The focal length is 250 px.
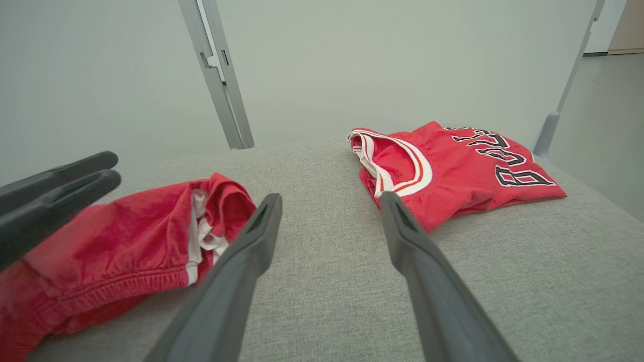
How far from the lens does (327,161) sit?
1.185ft

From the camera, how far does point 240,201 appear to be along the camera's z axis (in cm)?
19.2

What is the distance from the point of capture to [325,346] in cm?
16.3

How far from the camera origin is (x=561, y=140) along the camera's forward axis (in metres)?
0.819

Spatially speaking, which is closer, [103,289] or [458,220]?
[103,289]

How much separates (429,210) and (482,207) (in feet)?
0.258

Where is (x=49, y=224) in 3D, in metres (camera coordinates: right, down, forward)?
(-0.128, 0.021, 0.111)

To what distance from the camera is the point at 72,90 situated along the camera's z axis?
621 mm

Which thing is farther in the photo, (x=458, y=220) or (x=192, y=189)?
(x=458, y=220)

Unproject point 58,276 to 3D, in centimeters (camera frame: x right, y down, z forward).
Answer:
(-16.5, 6.1, 14.8)

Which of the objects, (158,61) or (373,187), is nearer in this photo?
(373,187)

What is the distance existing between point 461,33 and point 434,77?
117 mm

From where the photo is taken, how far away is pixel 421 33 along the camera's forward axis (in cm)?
62.2

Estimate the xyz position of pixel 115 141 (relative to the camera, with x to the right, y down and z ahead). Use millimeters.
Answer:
(-598, -112, 706)

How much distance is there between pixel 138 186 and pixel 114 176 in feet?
0.882

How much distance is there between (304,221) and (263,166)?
0.475 feet

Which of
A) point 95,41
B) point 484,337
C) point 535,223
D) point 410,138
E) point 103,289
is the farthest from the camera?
point 95,41

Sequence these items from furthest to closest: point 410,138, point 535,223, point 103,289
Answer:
point 410,138, point 535,223, point 103,289

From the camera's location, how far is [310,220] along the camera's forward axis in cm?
25.7

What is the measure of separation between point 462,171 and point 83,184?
29.8 cm

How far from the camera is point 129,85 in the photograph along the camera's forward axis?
24.76 inches

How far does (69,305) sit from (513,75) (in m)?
0.972

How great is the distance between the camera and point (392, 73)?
667 mm
